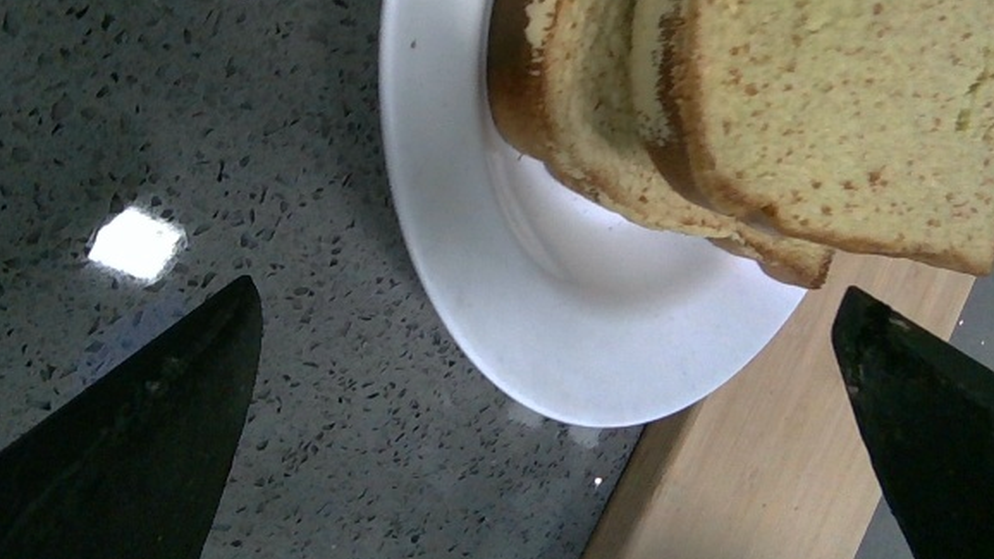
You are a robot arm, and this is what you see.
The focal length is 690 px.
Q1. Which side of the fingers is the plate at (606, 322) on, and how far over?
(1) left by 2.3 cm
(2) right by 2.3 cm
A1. 2

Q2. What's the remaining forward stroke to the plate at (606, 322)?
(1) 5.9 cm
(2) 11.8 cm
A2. 1

